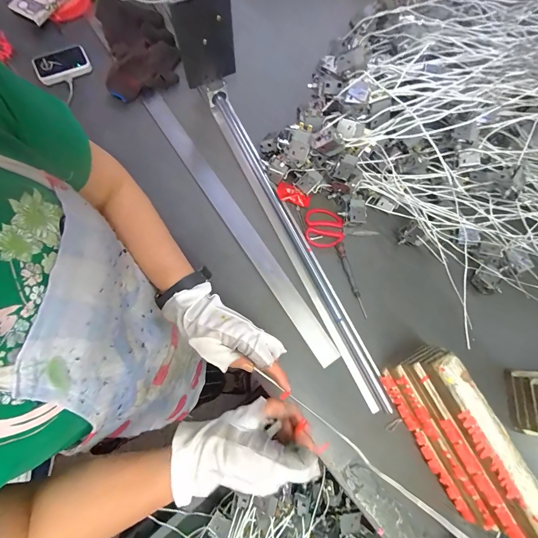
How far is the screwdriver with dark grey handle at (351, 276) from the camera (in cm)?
55.0
